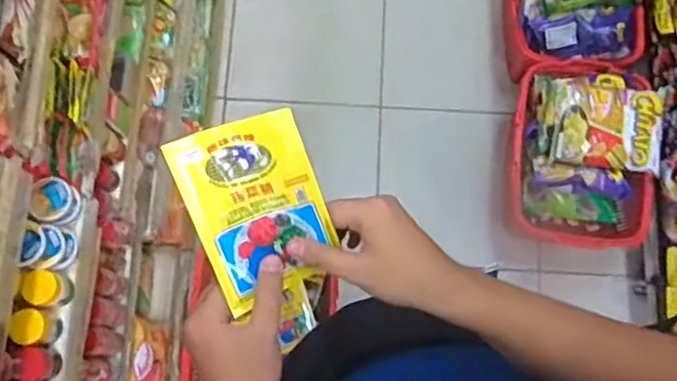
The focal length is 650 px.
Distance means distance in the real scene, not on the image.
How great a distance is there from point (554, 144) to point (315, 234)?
3.364 ft

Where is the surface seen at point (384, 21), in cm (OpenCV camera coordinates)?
(13.1, -47.9, 183.6)

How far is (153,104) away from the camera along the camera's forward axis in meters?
1.309

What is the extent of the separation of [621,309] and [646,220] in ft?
0.799

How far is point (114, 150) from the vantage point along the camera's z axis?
42.41 inches

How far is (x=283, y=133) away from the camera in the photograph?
18.22 inches

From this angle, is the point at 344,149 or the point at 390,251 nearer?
the point at 390,251

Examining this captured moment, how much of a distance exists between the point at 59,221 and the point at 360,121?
98.9 centimetres

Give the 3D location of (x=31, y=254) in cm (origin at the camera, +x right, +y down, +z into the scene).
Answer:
(-39.2, 8.2, 82.5)

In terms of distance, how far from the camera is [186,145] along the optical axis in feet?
1.527

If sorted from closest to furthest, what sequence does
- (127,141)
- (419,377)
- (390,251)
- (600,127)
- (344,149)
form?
(390,251), (419,377), (127,141), (600,127), (344,149)

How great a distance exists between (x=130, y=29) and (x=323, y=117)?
0.680m

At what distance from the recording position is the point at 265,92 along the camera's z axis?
172.2cm

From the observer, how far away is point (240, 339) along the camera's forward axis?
0.466 metres

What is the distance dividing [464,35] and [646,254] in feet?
2.442

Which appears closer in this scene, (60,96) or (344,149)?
(60,96)

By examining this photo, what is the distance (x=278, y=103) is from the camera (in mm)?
1711

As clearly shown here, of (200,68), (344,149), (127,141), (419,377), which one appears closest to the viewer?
(419,377)

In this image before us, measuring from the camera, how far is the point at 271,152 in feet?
1.522

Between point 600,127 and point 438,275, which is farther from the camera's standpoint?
point 600,127

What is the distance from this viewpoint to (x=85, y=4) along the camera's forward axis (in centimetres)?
98.7

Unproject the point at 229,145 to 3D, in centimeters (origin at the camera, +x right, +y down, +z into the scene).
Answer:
(-7.9, -3.3, 46.7)

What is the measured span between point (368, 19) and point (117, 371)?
1168mm
